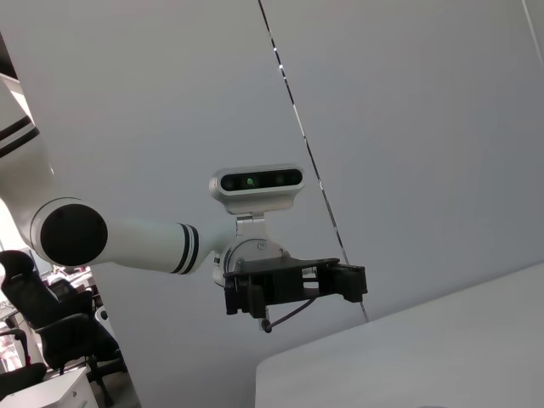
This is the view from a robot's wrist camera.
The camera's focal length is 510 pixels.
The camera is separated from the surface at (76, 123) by 33.4 in.
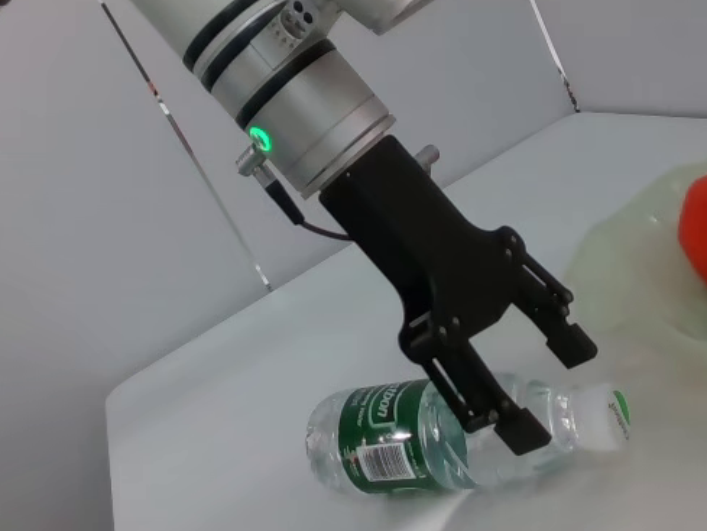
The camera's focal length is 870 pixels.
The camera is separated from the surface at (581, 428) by 16.6 in.
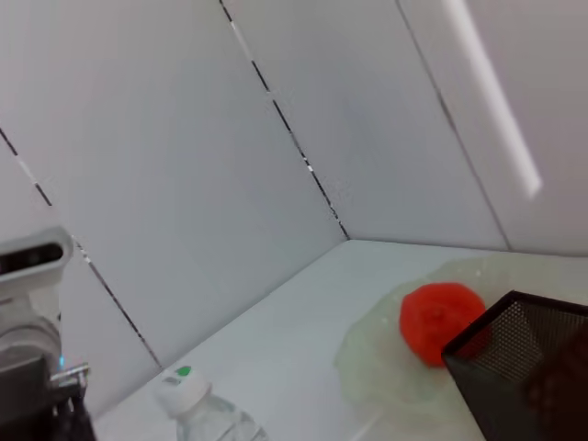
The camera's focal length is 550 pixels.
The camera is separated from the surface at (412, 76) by 25.9 in.
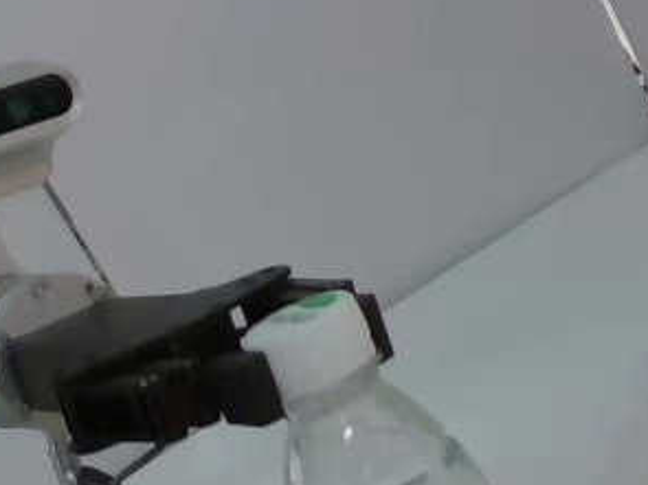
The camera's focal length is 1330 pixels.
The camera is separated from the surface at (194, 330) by 14.3 in.
